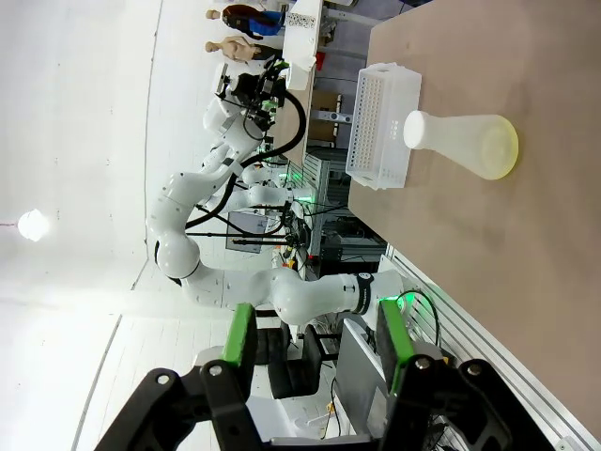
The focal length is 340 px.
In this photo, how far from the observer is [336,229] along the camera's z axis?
247.6cm

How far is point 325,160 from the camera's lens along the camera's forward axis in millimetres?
2022

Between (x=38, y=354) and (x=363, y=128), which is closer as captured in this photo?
(x=363, y=128)

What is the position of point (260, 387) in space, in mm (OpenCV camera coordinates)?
(-386, 1439, 2875)

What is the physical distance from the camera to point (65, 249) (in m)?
4.614

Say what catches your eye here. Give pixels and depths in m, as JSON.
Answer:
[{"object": "flask", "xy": [460, 141], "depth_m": 0.411}]

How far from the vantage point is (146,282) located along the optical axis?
452.2 cm

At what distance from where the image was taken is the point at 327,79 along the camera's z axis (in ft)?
12.521

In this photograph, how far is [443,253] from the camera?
0.616 meters

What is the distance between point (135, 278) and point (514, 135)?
5.057m

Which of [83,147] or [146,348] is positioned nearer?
[146,348]

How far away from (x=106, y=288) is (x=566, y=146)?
4975 mm

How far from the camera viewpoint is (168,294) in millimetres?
4351

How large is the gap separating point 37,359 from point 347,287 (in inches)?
138.17

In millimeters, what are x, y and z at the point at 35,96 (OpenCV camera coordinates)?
(-4090, -2037, 3762)

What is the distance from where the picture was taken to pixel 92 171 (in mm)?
4411

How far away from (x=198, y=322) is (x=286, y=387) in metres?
1.778

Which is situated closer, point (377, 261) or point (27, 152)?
point (377, 261)
